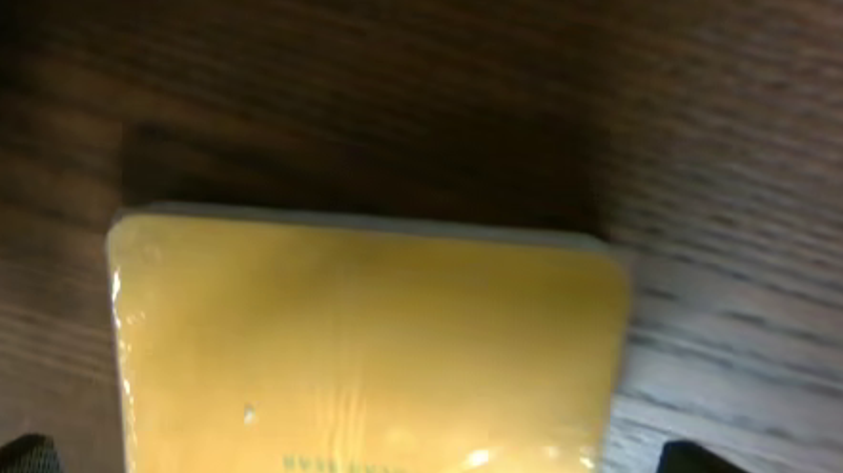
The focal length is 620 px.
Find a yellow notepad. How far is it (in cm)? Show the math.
Pixel: (369, 357)
Edge pixels: (123, 394), (611, 394)
Size in the image = 611 - 123 = 488 px
Real size ~ 8.0 cm
Depth = focal length * real size / size in the image = 620 * 8.0 / 488 = 10.2 cm
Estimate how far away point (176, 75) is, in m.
0.102
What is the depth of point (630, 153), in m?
0.097
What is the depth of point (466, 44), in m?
0.095
